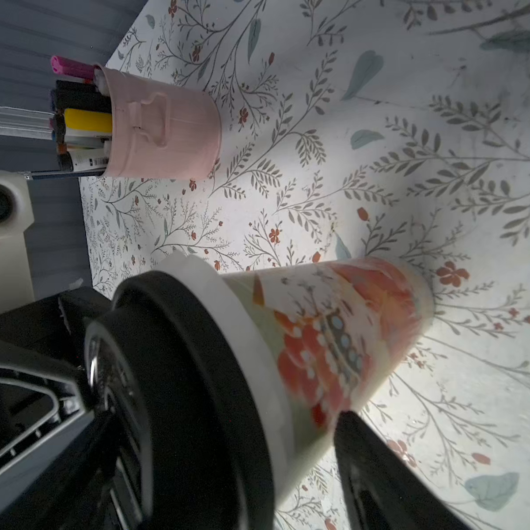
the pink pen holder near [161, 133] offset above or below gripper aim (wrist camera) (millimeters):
up by 63
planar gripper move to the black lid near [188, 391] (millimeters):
left by 11 / up by 28
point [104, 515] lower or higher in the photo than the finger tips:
lower
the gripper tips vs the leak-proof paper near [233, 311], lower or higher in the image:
lower
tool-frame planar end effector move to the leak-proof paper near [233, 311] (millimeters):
left by 0 / up by 39
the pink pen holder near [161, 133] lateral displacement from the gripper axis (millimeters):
left by 68
